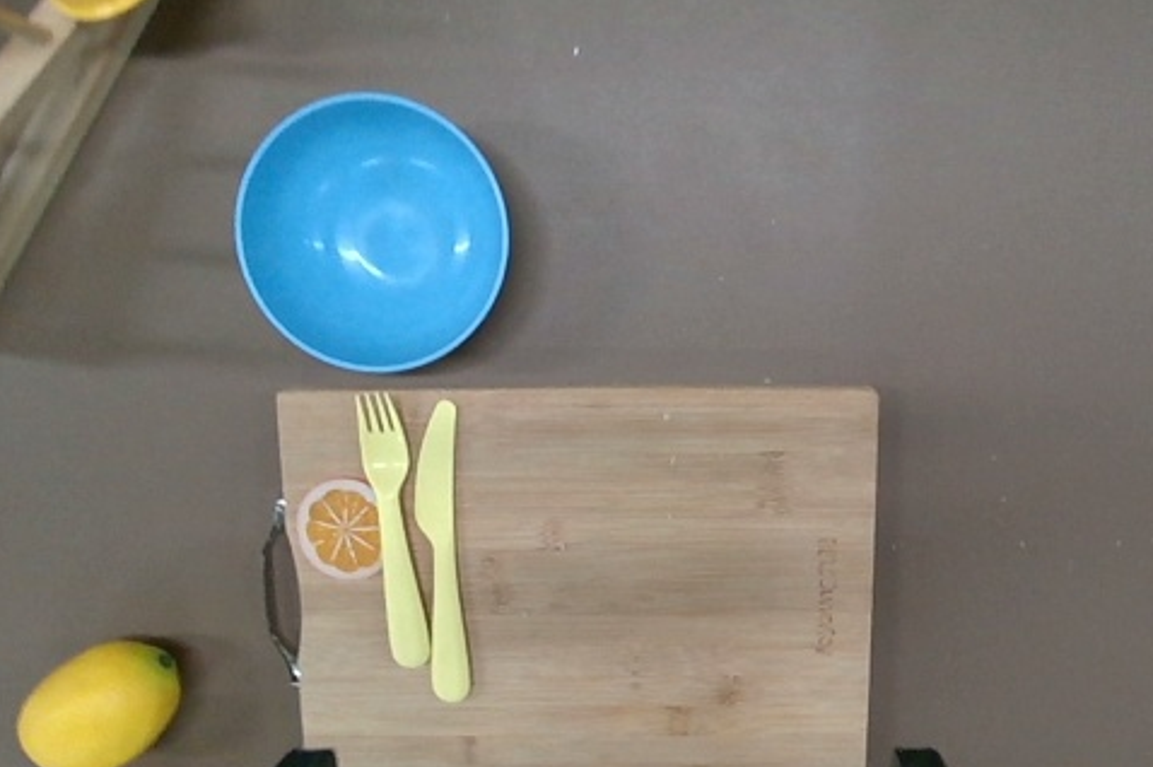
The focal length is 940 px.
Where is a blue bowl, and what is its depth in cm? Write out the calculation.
Position in the image: (370, 218)
Endpoints: (372, 95), (372, 372)
Span in pixels = 372 - 95 = 277 px
Actual span ~ 13.5 cm
Depth = focal length * actual span / span in pixels = 940 * 13.5 / 277 = 45.8 cm
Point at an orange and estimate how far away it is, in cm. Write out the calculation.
Position in the image: (338, 514)
Endpoints: (333, 482), (342, 580)
Span in pixels = sqrt((342 - 333)**2 + (580 - 482)**2) = 98 px
Actual span ~ 5.6 cm
Depth = focal length * actual span / span in pixels = 940 * 5.6 / 98 = 53.7 cm
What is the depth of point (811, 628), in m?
0.528
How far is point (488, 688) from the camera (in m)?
0.536
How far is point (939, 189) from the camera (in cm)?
50.2
